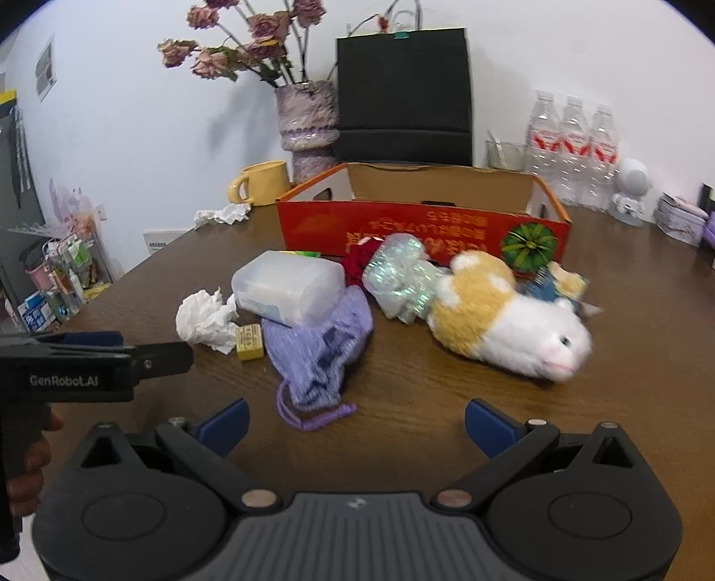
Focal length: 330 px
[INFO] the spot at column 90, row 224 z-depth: 125cm
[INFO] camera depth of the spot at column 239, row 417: 12cm
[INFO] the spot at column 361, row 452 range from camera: 19cm
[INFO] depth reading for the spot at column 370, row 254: 31cm
